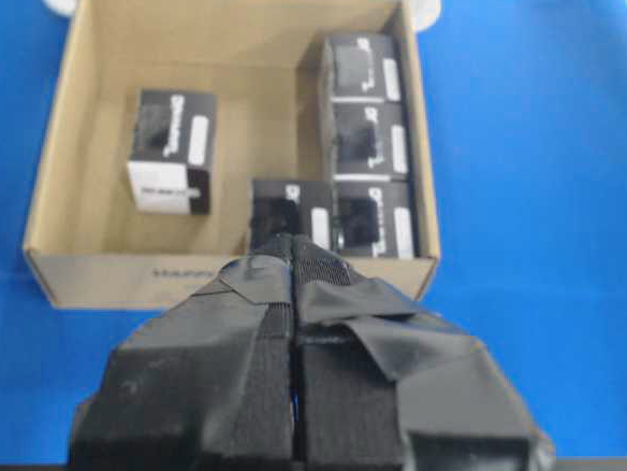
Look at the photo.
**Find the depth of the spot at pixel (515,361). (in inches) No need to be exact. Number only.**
17

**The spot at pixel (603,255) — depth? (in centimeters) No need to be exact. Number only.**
47

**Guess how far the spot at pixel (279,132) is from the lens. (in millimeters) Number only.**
499

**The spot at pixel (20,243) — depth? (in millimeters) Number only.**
434

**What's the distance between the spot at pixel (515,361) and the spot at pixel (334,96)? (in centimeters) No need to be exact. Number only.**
21

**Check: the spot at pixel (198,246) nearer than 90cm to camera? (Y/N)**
Y

